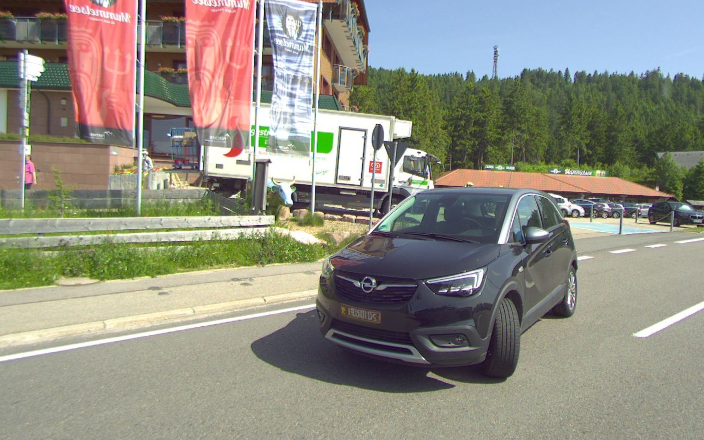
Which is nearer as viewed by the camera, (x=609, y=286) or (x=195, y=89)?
(x=609, y=286)

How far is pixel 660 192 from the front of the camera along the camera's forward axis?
76939 millimetres

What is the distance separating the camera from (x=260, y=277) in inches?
298

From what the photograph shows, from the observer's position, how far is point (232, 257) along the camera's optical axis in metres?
8.76

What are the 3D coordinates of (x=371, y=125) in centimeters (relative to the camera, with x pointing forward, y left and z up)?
(1095, -47, 211)

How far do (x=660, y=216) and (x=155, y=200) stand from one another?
105 feet

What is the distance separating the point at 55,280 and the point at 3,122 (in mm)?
22389

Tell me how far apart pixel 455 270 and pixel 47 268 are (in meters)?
6.19

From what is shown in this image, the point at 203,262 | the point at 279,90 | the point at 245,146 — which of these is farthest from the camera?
the point at 279,90

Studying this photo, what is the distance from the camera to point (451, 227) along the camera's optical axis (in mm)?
5873

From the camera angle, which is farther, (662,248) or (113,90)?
(662,248)

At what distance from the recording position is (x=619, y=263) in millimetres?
10468

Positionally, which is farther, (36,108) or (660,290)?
(36,108)

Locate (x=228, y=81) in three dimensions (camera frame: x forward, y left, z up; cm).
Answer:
(949, 248, 268)

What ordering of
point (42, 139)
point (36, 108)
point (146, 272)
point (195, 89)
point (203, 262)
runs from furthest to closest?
1. point (36, 108)
2. point (42, 139)
3. point (195, 89)
4. point (203, 262)
5. point (146, 272)

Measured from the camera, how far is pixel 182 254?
8.27 metres

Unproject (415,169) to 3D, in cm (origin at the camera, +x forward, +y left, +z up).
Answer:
(1745, -236, 181)

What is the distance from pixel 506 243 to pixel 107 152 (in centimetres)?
1992

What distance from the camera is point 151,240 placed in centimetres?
854

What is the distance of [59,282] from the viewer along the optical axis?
22.3 ft

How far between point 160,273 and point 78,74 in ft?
19.1

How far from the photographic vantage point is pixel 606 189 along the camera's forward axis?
3005 inches

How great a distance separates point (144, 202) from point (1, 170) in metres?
13.3
